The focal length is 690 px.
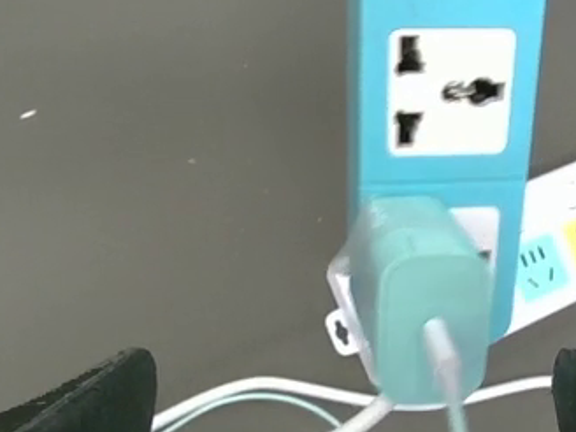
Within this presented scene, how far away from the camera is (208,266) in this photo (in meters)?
0.397

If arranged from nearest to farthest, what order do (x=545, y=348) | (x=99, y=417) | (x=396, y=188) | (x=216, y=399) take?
(x=99, y=417) < (x=396, y=188) < (x=216, y=399) < (x=545, y=348)

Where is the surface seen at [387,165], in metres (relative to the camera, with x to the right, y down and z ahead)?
(0.029, -0.014, 0.197)

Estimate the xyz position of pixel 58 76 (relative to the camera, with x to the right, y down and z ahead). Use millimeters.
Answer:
(-125, -76, 405)

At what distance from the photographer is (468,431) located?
40.0 cm

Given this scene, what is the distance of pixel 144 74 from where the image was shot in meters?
0.412

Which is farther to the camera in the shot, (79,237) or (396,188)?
(79,237)

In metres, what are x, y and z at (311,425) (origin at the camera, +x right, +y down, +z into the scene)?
(0.014, 0.121, 0.388)

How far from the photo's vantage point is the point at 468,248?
0.158 m

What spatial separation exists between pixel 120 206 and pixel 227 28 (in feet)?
0.403

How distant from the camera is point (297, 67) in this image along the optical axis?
426 mm

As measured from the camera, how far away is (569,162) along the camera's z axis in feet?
1.448

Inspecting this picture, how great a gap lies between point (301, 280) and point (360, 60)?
0.753 ft

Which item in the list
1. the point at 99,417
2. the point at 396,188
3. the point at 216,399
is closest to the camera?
the point at 99,417

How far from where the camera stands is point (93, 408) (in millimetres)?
116

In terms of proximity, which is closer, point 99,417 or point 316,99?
point 99,417

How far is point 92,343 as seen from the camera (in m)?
0.381

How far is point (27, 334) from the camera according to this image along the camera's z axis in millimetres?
378

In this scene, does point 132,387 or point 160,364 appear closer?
point 132,387

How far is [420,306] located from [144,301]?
0.256 metres

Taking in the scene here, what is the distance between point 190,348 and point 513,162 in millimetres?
243

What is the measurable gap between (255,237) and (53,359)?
12.6 cm

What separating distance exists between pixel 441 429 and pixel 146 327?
0.598ft
